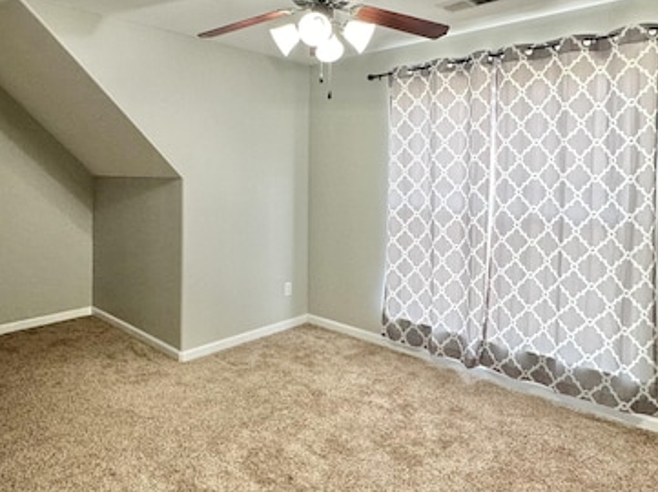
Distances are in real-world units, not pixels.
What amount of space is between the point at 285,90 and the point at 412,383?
99.1 inches

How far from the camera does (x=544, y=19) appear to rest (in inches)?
115

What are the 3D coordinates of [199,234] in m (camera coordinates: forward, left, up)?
(3.60, 0.98, 0.11)

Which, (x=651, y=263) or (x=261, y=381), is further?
(x=261, y=381)

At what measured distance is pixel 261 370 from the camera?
3.50 metres

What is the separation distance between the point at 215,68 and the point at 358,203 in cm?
156

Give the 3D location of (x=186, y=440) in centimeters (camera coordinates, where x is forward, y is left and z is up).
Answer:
(264, 75, -99)

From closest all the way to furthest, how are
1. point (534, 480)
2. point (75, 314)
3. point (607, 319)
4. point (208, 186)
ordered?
point (534, 480) → point (607, 319) → point (208, 186) → point (75, 314)

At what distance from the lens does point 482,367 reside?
3.48 metres

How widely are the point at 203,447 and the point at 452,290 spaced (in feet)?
6.24

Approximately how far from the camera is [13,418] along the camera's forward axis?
9.10ft

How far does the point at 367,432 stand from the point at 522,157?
6.16 feet

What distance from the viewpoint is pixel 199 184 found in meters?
3.54

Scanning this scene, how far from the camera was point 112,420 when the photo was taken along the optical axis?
110 inches

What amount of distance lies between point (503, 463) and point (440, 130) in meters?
2.05

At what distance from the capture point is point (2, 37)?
9.67 feet

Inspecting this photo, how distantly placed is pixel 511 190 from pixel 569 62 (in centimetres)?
83

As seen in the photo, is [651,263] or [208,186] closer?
[651,263]

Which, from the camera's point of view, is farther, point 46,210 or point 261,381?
point 46,210

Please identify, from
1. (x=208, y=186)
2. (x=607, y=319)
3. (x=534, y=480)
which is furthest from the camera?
(x=208, y=186)

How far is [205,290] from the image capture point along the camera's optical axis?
3.69m

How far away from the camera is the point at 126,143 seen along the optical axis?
3.43 meters

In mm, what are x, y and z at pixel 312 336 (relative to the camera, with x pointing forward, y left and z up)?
(4189, 152, -721)
